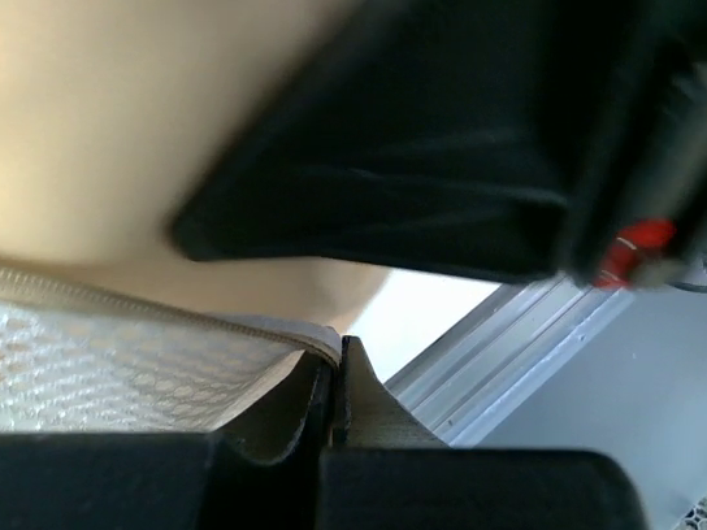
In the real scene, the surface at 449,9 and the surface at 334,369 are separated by 75 mm, point to point.
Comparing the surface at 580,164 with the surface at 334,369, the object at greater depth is the surface at 334,369.
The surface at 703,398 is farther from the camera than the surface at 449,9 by 463 mm.
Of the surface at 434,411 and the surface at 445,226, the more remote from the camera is the surface at 434,411.
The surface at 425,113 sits 83 mm from the camera.
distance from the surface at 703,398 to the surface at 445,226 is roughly 577 mm
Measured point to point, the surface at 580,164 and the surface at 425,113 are 25 mm apart.
